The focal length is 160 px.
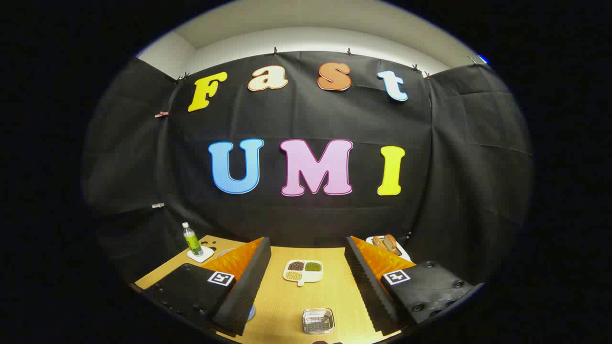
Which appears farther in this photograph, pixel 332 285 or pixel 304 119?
pixel 304 119

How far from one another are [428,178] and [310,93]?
3.172ft

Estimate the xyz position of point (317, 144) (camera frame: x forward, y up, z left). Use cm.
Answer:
(77.4, 19.8, -3.7)

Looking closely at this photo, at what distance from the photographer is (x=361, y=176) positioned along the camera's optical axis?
798 mm

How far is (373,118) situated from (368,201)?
53.9 cm

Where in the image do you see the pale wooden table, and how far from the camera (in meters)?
(330, 291), 0.408 meters

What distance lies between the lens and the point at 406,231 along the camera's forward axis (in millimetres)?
856

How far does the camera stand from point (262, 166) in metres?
0.771

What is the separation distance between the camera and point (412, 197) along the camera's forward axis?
83.4 cm

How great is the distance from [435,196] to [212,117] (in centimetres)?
152.5

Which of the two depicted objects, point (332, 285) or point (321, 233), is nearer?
point (332, 285)

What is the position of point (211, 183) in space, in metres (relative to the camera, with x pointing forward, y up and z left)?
(0.775, -0.033, 0.568)

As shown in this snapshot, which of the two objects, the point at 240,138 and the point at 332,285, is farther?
the point at 240,138

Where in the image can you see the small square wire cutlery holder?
(318,320)

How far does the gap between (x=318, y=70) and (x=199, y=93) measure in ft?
2.671

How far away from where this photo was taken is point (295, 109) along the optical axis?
75.6 cm

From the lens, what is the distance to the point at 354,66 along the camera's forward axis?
744 millimetres

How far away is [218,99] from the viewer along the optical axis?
0.725m

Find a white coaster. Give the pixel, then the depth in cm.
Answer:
(201, 254), 55.9 cm

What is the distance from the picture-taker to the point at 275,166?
77.2 cm
